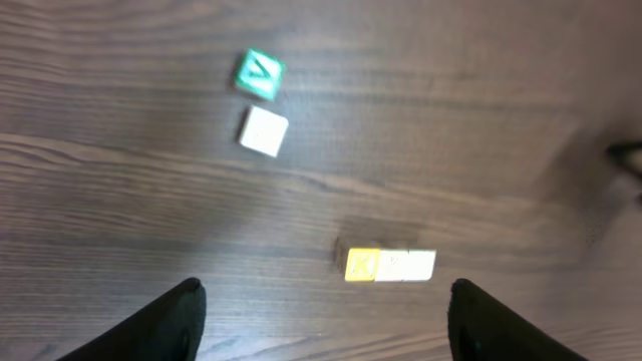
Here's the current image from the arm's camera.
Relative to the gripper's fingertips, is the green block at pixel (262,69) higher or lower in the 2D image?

Higher.

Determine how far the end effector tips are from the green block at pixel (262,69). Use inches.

7.5 in.

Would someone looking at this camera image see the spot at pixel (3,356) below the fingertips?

Yes.

